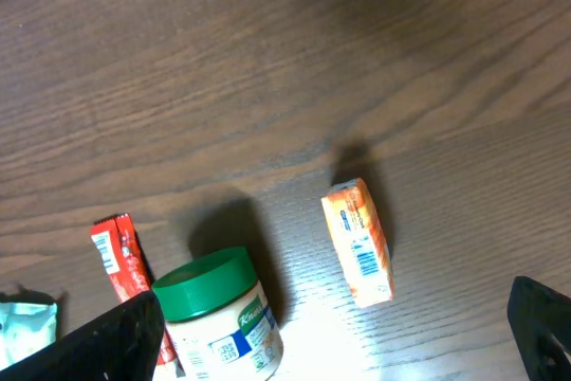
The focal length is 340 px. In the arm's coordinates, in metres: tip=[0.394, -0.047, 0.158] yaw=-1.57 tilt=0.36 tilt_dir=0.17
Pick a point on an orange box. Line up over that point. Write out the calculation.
Orange box: at (354, 227)
Where the gripper would land: (338, 232)
Gap right in the image ≈ 0.009 m
Gap up in the image ≈ 0.004 m
Image right, in the arm's axes = (cos(yaw), sin(yaw)) = (cos(-1.57), sin(-1.57)) = (0.001, -1.000)
Image up, in the arm's axes = (-sin(yaw), cos(yaw)) = (1.000, 0.001)
Move = gap right · image right + gap up · image up = 0.009 · (0.001, -1.000) + 0.004 · (1.000, 0.001) = (0.004, -0.009) m
Goal = tip + move = (0.394, -0.047) + (0.004, -0.009) = (0.398, -0.056) m
Length of the move = √(0.004² + (-0.009)²) = 0.010 m
Already lined up (within 0.02 m)? 0.010 < 0.02, so yes
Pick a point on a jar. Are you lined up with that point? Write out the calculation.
Jar: at (220, 323)
Where the gripper would land: (338, 232)
Gap right in the image ≈ -0.071 m
Gap up in the image ≈ -0.056 m
Image right, in the arm's axes = (cos(yaw), sin(yaw)) = (cos(-1.57), sin(-1.57)) = (0.001, -1.000)
Image up, in the arm's axes = (-sin(yaw), cos(yaw)) = (1.000, 0.001)
Move = gap right · image right + gap up · image up = -0.071 · (0.001, -1.000) + (-0.056) · (1.000, 0.001) = (-0.056, 0.071) m
Goal = tip + move = (0.394, -0.047) + (-0.056, 0.071) = (0.338, 0.024) m
Length of the move = √((-0.056)² + 0.071²) = 0.090 m
Lined up (within 0.02 m)? 0.090 ≥ 0.02, so no
